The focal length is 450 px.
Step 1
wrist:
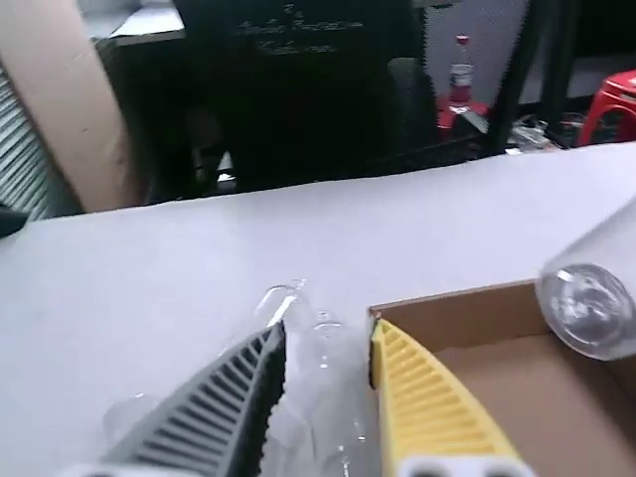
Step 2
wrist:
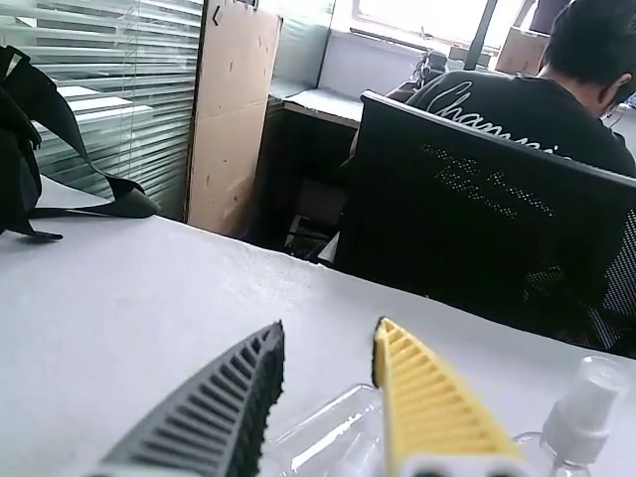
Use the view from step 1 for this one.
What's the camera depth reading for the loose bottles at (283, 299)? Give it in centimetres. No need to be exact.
About 31 cm.
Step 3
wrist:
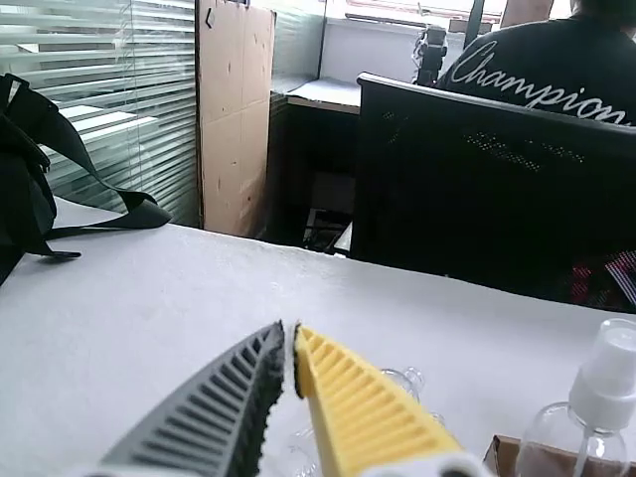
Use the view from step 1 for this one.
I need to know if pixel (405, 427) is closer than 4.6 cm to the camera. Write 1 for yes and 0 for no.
0
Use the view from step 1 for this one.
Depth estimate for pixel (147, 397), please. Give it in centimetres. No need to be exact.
The depth is 26 cm.
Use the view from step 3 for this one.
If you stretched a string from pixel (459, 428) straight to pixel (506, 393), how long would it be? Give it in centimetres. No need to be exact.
~5 cm
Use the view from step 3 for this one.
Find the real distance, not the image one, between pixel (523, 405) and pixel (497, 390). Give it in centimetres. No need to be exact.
It's about 2 cm.
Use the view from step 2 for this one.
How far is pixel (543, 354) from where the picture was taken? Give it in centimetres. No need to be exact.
Roughly 38 cm.
